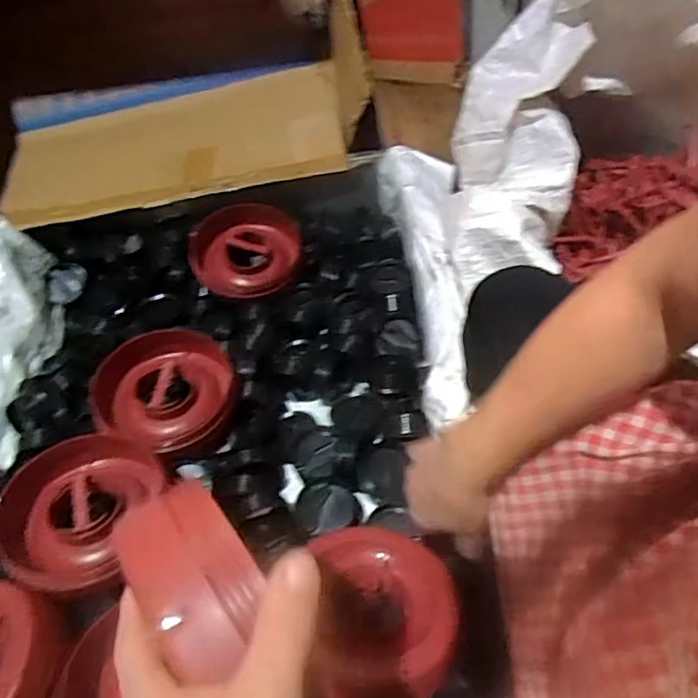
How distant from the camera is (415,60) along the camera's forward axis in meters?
0.821

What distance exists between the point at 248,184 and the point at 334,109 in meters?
0.196

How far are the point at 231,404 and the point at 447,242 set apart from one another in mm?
318

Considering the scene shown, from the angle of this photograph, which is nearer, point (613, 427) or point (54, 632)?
point (613, 427)

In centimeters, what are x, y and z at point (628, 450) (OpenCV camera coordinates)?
(19.9, 7.3, 43.0)

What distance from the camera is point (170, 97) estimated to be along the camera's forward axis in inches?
40.03

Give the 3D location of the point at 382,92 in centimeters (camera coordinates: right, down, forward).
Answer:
(4.8, -36.8, 86.2)

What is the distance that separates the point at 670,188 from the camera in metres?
0.629

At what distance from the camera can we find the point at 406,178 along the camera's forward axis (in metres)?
0.862

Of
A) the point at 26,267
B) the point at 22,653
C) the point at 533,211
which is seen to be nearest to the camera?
the point at 22,653

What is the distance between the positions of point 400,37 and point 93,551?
2.385 feet

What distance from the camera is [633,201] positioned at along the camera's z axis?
2.094 ft

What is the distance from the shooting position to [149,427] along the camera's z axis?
0.695m

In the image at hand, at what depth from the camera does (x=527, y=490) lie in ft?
1.557

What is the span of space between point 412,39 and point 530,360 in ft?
1.896

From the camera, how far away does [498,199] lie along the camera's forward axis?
661 mm

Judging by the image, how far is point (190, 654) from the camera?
0.784 feet

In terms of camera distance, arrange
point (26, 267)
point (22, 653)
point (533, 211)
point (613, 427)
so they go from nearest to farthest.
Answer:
point (613, 427) < point (22, 653) < point (533, 211) < point (26, 267)

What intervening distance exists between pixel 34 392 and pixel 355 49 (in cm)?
67.7

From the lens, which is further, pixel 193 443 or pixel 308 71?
pixel 308 71

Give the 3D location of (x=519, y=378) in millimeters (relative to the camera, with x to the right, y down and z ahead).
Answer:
(119, 20, 419)

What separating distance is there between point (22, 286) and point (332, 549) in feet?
2.063

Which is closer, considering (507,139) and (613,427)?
(613,427)
